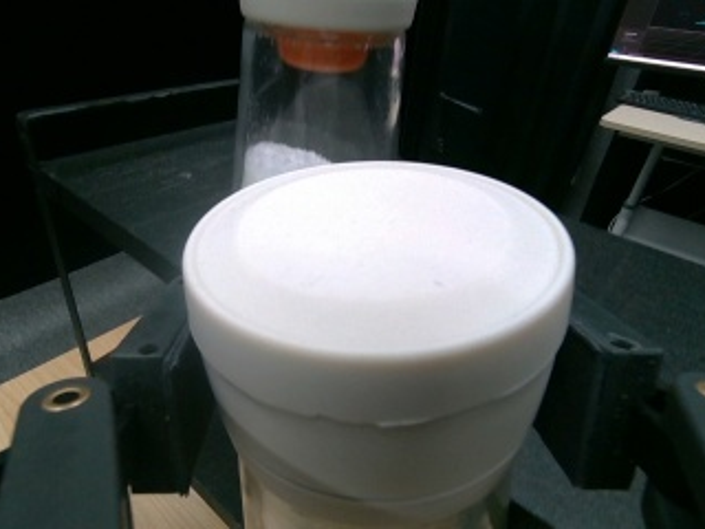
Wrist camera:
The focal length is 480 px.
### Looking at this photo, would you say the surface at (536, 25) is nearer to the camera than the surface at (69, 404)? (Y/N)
N.

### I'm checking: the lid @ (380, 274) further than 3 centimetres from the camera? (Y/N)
Y.

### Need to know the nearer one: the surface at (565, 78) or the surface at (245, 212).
Out of the surface at (565, 78) and the surface at (245, 212), closest to the camera is the surface at (245, 212).

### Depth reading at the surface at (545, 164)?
In camera coordinates, the surface at (545, 164) has a depth of 183 centimetres.

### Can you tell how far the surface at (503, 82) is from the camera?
From where the picture was taken, the surface at (503, 82) is about 176 centimetres away.

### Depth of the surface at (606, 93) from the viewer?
The camera is separated from the surface at (606, 93) by 167 centimetres.

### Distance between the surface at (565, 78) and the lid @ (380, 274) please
The distance separating the surface at (565, 78) and the lid @ (380, 274) is roughly 187 centimetres.

